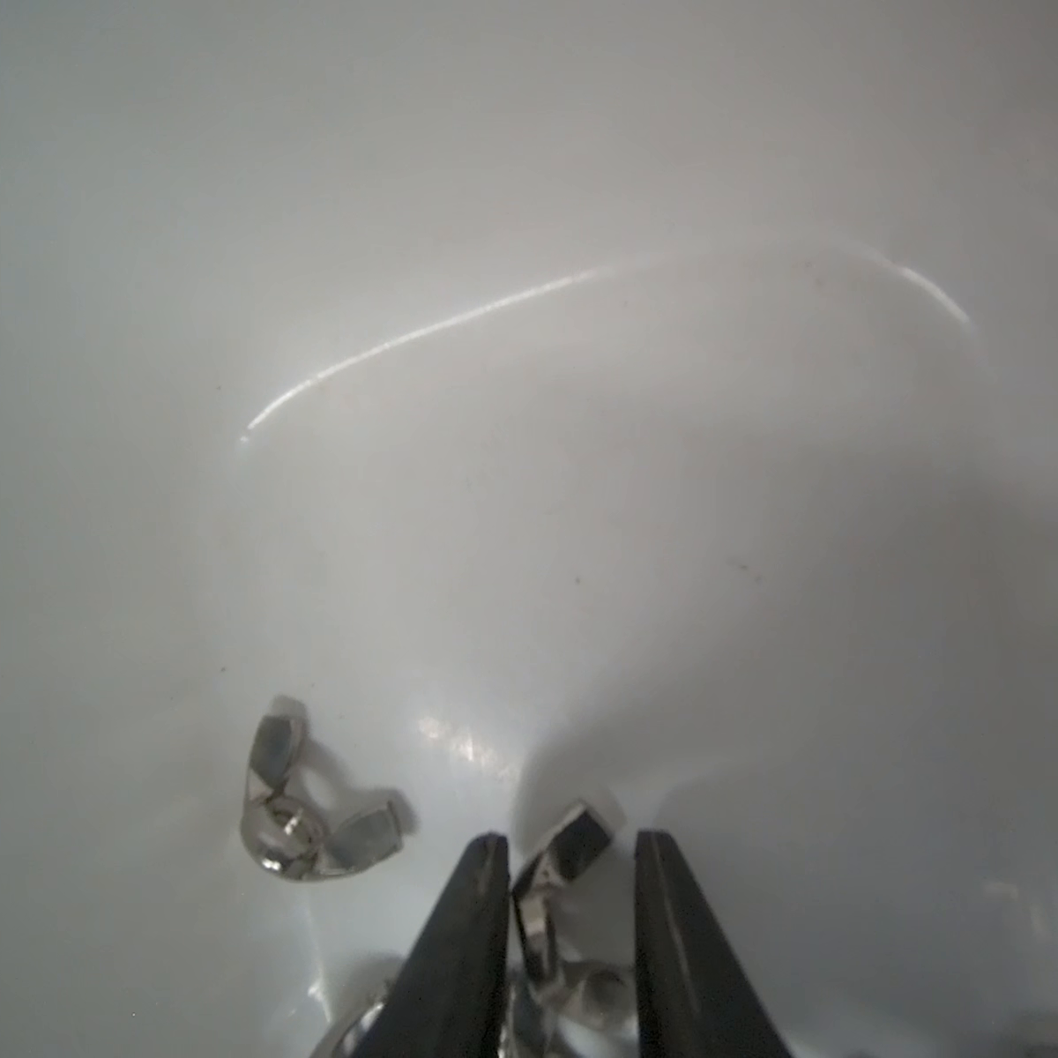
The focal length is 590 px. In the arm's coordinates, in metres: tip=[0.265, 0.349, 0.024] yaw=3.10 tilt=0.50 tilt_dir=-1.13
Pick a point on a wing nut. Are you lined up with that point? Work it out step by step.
Wing nut: pixel (562, 871)
Spot straight below the gripper: (583, 862)
Offset right in the image ≈ -0.003 m
Offset up in the image ≈ -0.001 m
Image right, in the arm's axes = (cos(yaw), sin(yaw)) = (cos(3.10), sin(3.10)) = (-0.999, 0.042)
Image up, in the arm's axes = (-sin(yaw), cos(yaw)) = (-0.042, -0.999)
Move = offset right × image right + offset up × image up = -0.003 × (-0.999, 0.042) + (-0.001) × (-0.042, -0.999) = (0.003, 0.001) m
Goal = tip + move = (0.265, 0.349) + (0.003, 0.001) = (0.268, 0.350) m
Distance to move = √(0.003² + 0.001²) = 0.003 m
Lined up (within 0.02 m)? 0.003 < 0.02, so yes
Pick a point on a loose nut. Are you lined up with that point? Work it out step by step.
Loose nut: pixel (305, 815)
Spot straight below the gripper: (583, 862)
Offset right in the image ≈ -0.055 m
Offset up in the image ≈ -0.001 m
Image right, in the arm's axes = (cos(yaw), sin(yaw)) = (cos(3.10), sin(3.10)) = (-0.999, 0.042)
Image up, in the arm's axes = (-sin(yaw), cos(yaw)) = (-0.042, -0.999)
Move = offset right × image right + offset up × image up = -0.055 × (-0.999, 0.042) + (-0.001) × (-0.042, -0.999) = (0.055, -0.001) m
Goal = tip + move = (0.265, 0.349) + (0.055, -0.001) = (0.320, 0.348) m
Distance to move = √(0.055² + (-0.001)²) = 0.055 m
Lined up (within 0.02 m)? 0.055 ≥ 0.02, so no
